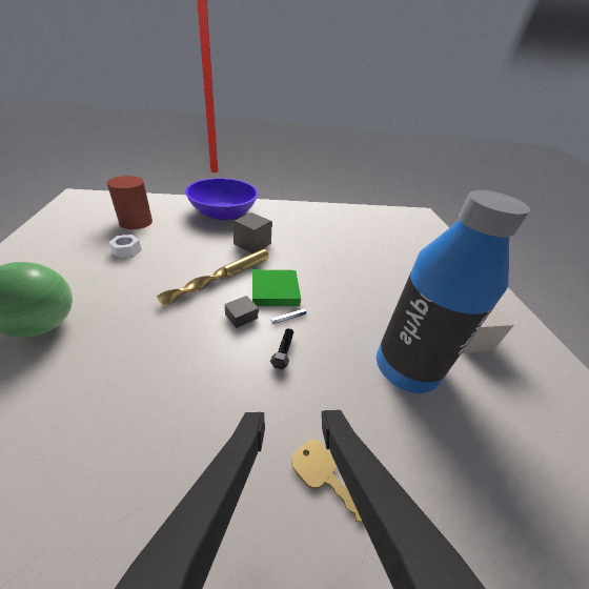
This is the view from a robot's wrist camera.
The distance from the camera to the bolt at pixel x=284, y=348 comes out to 24.2 centimeters.
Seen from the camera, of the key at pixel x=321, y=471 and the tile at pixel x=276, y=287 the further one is the tile.
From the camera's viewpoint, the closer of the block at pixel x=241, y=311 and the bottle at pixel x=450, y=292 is the bottle.
